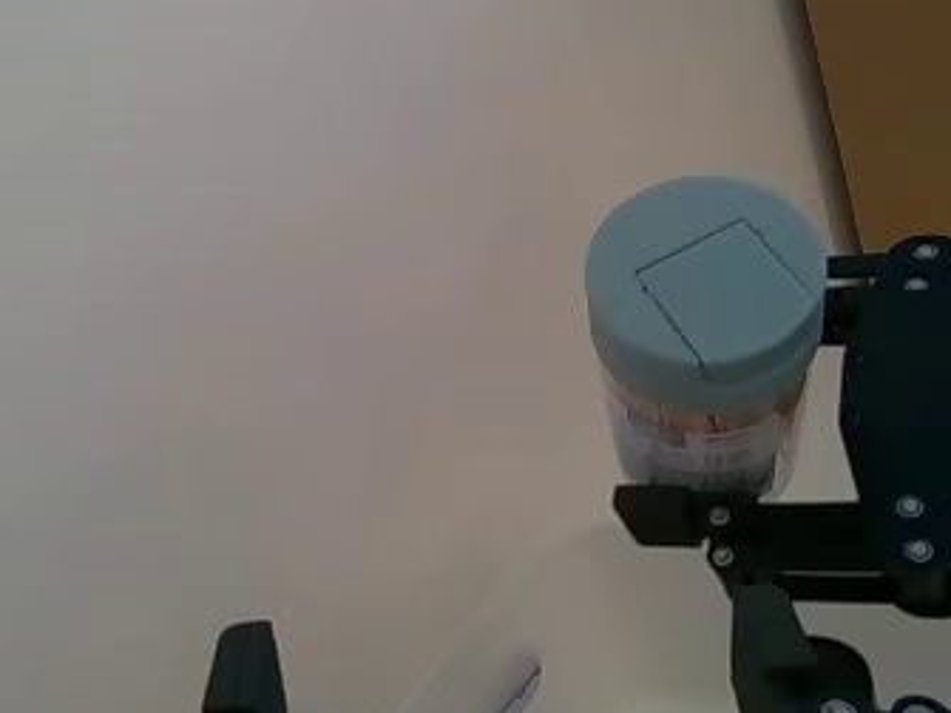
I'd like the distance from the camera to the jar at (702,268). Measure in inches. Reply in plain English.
The distance between the lens and the jar at (702,268) is 9.2 in.
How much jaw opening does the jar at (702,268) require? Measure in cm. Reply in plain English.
The width of the jar at (702,268) is 4.6 cm.
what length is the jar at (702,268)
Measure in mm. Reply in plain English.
In real life, the jar at (702,268) is about 70 mm long.
